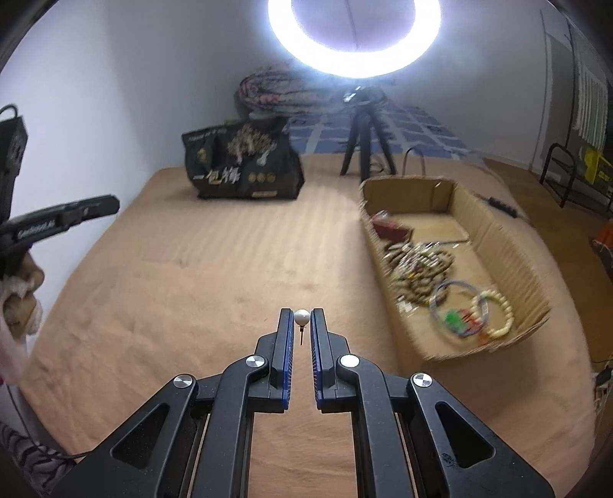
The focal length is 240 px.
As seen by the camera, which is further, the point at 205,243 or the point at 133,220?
the point at 133,220

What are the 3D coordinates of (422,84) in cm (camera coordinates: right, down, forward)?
(78.9, -111.0, 109.2)

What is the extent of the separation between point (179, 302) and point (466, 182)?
593 mm

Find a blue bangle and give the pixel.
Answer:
(456, 307)

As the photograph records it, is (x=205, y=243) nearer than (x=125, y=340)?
No

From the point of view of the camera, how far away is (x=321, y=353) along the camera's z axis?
86 mm

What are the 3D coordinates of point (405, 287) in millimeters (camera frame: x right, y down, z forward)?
(118, 37, 248)

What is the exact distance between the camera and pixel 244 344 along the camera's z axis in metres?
0.230

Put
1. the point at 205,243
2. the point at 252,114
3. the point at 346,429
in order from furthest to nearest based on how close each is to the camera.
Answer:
the point at 252,114 > the point at 205,243 > the point at 346,429

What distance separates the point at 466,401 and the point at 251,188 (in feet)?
1.478

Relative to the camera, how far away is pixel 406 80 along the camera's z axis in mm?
1099

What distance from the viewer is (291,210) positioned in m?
0.395

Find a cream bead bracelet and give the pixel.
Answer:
[494, 312]

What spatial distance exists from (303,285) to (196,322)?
0.138 m

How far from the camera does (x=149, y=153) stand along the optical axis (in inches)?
22.60

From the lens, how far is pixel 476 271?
0.248m

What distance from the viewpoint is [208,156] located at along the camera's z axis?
0.410 meters

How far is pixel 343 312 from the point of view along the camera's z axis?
24.5cm

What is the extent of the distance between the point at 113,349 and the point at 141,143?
59.7cm
